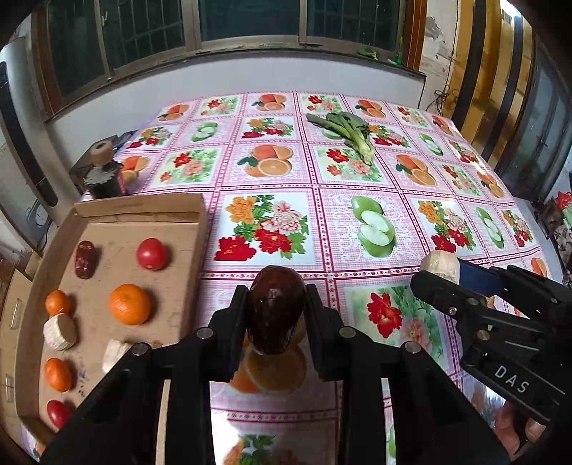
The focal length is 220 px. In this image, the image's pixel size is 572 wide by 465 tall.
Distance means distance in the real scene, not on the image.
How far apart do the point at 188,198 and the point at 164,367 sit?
17.5 centimetres

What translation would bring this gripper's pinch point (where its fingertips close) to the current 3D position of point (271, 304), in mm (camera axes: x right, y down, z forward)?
(-1, -2, -31)

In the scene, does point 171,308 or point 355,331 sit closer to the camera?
point 355,331

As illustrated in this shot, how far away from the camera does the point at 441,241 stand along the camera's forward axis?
0.216 meters

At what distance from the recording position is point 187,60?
86.6 centimetres

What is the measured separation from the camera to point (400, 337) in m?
0.154

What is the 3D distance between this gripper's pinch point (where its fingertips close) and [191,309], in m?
0.080

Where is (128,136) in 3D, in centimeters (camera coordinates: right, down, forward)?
(-90.5, -60.5, 104.2)

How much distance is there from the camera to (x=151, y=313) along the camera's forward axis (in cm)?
16.4

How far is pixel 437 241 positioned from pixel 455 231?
0.164 feet

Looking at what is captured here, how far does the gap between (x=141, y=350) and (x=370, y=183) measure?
0.302 m

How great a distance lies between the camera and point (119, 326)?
15.2 centimetres

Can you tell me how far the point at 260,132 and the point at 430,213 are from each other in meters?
0.310

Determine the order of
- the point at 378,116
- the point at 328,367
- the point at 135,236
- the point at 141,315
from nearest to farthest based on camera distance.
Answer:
the point at 328,367 → the point at 141,315 → the point at 135,236 → the point at 378,116

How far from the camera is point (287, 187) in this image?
0.268m

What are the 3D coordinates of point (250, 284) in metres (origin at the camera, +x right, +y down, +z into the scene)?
(-0.022, 0.044, 0.191)

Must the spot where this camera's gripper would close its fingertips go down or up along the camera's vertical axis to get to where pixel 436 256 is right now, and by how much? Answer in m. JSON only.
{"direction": "up", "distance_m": 0.020}

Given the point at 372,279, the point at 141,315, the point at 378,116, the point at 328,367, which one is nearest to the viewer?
the point at 328,367

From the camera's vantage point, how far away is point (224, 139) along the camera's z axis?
0.358m

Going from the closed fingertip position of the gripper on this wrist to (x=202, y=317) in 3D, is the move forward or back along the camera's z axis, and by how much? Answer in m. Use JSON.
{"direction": "forward", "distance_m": 0.040}

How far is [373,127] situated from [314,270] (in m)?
0.372

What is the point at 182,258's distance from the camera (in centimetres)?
20.3

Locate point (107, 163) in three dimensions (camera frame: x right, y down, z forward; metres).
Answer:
(-0.235, -0.099, 0.231)

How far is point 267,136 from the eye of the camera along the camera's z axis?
359mm

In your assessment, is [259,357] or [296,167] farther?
[296,167]

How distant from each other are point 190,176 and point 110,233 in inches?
5.41

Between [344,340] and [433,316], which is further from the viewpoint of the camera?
[433,316]
